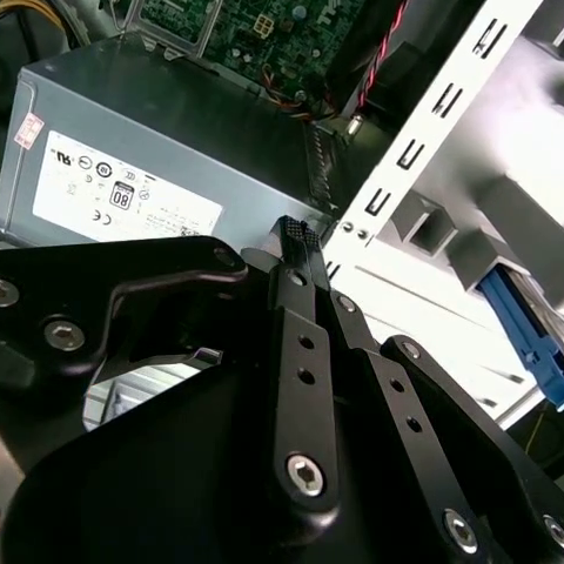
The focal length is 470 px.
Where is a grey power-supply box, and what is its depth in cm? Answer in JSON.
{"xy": [132, 143], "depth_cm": 19.2}
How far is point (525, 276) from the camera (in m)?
0.35
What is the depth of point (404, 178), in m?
0.18
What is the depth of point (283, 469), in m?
0.06
